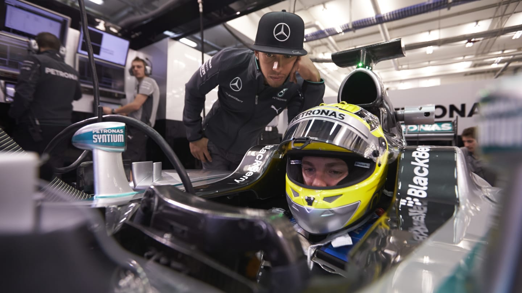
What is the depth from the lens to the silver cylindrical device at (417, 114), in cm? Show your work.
Edges: (394, 115), (434, 114)
Actual size across the view: about 19.6 cm
Size in the image = sqrt((434 - 394)^2 + (115 - 114)^2) = 40 px
Focal length: about 260 px
Distance from the camera = focal length * actual size / size in the image = 260 * 19.6 / 40 = 127.4 cm
